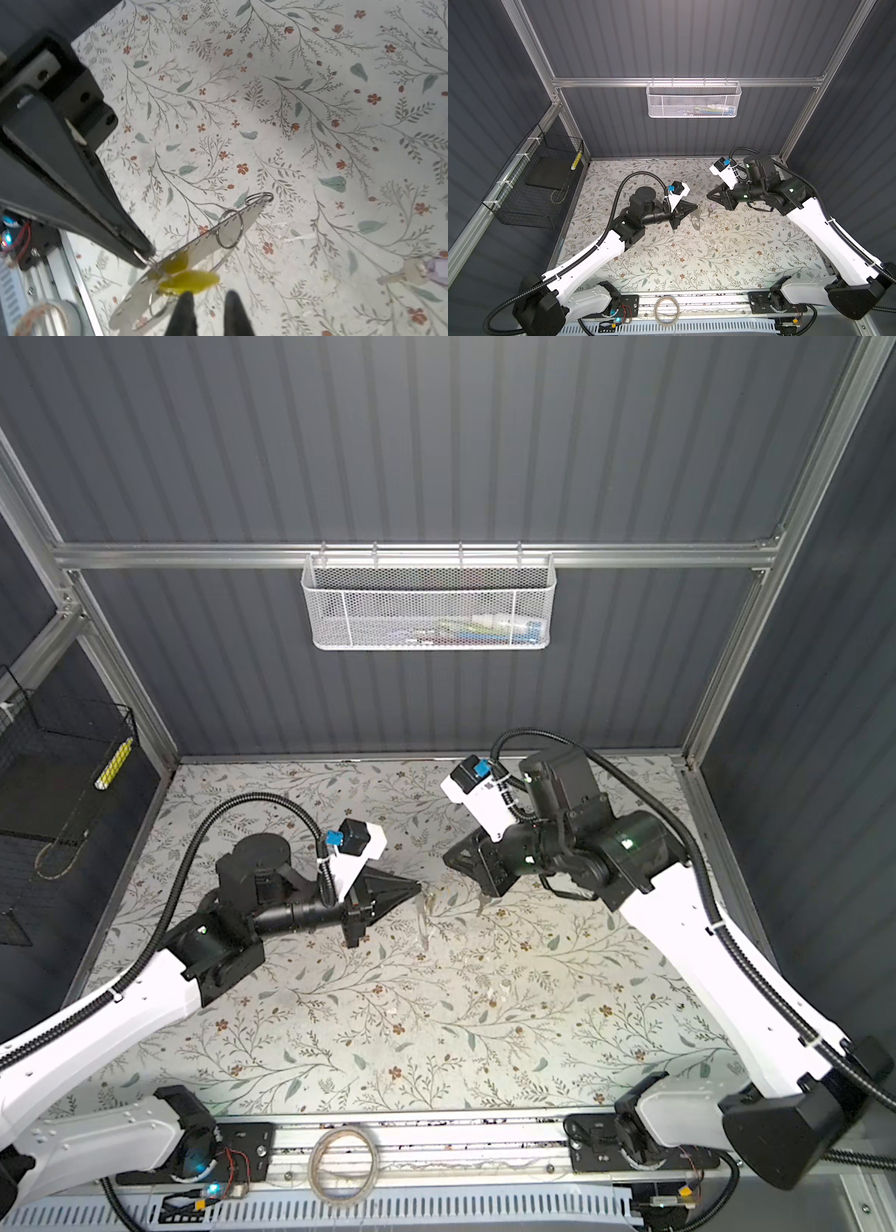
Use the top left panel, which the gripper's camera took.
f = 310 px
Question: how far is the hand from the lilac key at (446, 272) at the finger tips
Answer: The gap is 35.0 centimeters.

